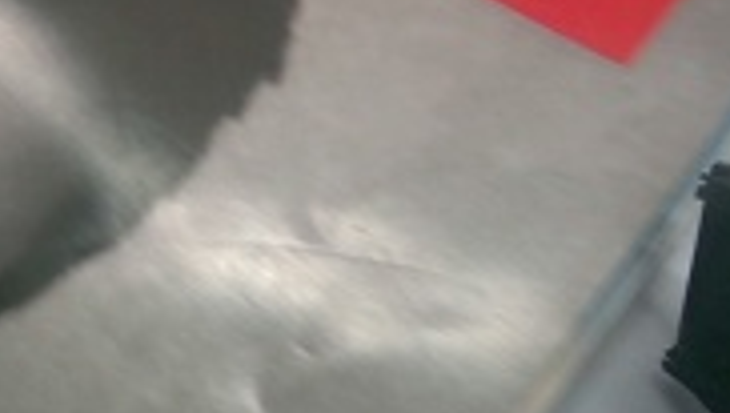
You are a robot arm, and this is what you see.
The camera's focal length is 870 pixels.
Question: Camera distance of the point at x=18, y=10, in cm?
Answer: 9.8 centimeters

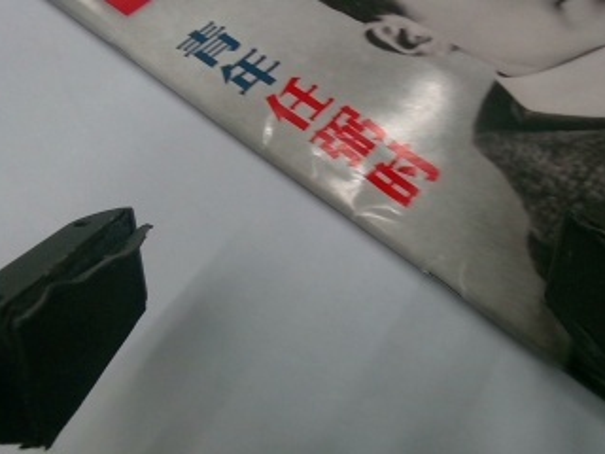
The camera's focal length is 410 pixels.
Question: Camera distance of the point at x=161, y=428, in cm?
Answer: 9.9 centimeters

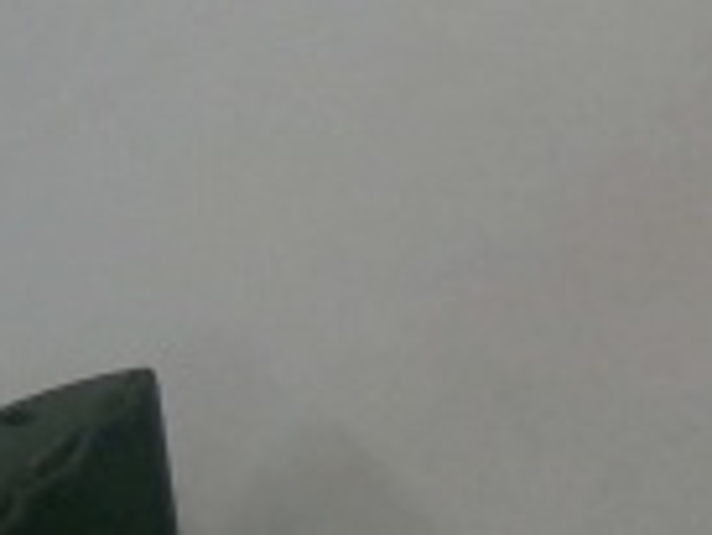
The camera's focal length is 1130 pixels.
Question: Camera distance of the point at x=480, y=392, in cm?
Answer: 10.4 centimeters

